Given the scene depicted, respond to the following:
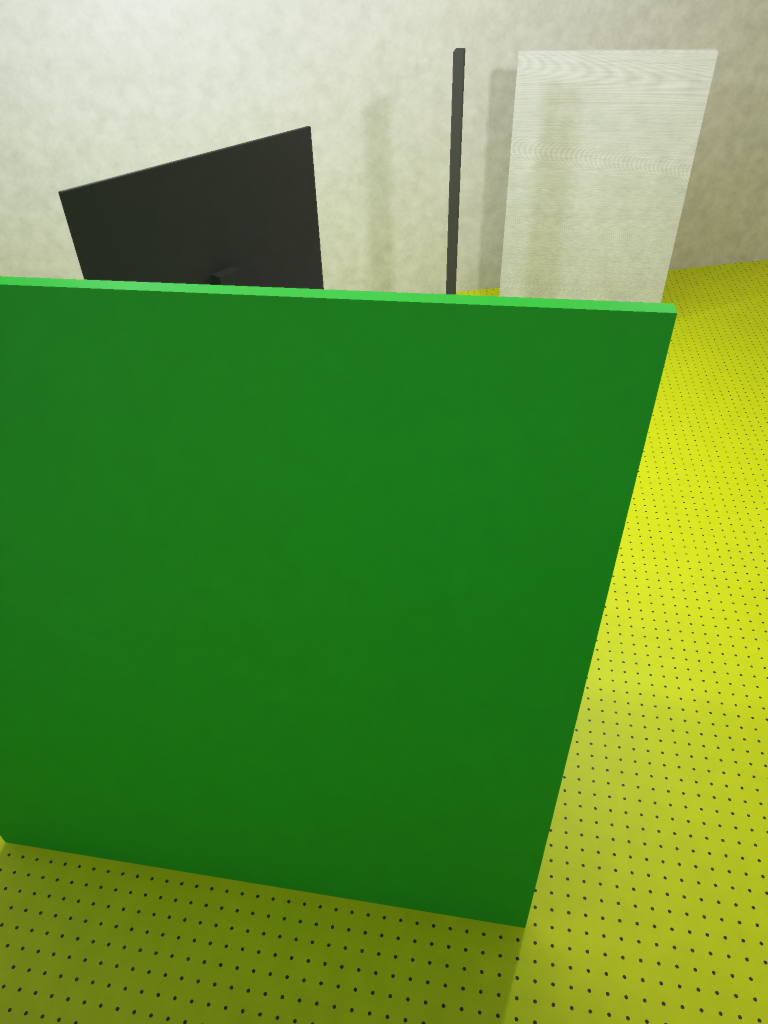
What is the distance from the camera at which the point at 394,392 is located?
27.35 inches

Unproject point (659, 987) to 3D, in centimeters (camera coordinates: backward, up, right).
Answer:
(-132.7, -88.6, 51.3)

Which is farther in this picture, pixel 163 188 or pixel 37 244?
pixel 37 244

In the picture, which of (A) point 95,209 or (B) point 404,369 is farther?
(A) point 95,209

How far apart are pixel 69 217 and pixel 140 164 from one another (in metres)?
2.436

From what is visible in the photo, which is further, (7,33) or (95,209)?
(7,33)

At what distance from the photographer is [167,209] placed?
124.8 cm

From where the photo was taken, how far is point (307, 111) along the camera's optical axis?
3.207m

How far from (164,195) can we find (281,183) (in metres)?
0.278

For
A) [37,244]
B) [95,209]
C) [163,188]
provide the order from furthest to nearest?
[37,244]
[163,188]
[95,209]

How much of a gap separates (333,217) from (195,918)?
121.25 inches

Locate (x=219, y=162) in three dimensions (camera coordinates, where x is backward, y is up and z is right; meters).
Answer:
(-1.292, 0.634, -0.298)

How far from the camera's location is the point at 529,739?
3.331 feet

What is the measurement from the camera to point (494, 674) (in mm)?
938

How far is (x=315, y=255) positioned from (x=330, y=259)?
2.195m

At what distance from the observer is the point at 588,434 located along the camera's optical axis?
0.689m

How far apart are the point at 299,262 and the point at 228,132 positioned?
2088mm

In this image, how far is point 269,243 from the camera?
145.6 cm

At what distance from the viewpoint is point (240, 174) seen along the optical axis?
133.7 centimetres

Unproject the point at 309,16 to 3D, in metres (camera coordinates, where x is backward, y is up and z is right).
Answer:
(-2.991, 2.079, -0.313)

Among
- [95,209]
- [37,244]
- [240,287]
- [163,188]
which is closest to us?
[240,287]

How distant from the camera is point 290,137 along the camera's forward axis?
1394 mm

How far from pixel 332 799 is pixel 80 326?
0.872m
